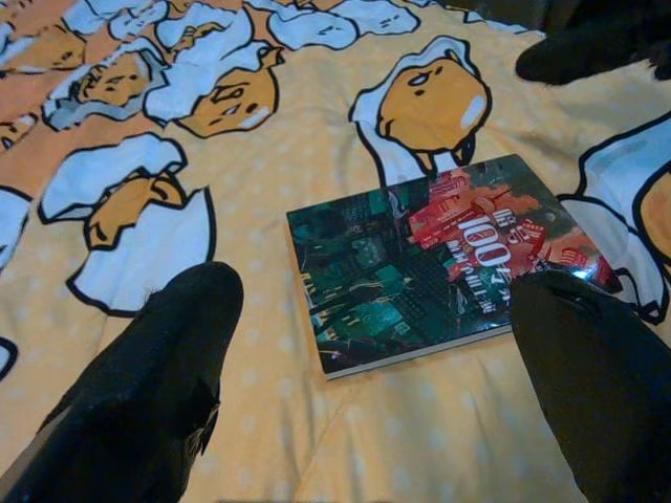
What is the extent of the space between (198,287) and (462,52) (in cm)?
48.2

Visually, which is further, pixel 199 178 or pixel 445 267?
pixel 199 178

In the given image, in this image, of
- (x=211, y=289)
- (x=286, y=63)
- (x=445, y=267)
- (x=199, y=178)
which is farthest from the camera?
(x=286, y=63)

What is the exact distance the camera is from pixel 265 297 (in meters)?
0.30

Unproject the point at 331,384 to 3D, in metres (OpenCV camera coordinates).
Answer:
(-0.005, 0.079, 0.262)

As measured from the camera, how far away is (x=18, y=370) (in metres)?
0.29

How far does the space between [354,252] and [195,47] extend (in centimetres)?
43.7

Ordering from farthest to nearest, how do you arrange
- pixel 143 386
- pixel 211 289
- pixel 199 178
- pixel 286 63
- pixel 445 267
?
pixel 286 63 > pixel 199 178 > pixel 445 267 > pixel 211 289 > pixel 143 386

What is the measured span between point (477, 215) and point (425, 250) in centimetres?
5.2

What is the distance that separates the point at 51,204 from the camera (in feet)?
1.32

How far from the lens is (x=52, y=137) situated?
0.48 metres

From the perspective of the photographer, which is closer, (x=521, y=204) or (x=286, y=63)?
(x=521, y=204)

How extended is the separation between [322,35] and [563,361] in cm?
56.0

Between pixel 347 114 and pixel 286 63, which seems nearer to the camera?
pixel 347 114

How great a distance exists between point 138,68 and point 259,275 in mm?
418

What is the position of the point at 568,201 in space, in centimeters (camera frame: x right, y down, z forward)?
(17.7, -4.1, 33.1)

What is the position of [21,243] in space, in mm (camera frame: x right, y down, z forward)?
(-279, -10, 373)

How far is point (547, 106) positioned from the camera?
1.324ft

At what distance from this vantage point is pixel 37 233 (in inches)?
14.90

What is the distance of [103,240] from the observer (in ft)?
1.19

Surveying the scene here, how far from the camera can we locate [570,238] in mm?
300

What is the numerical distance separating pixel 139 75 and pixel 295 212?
0.36 metres

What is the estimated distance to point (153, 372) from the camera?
0.211 ft
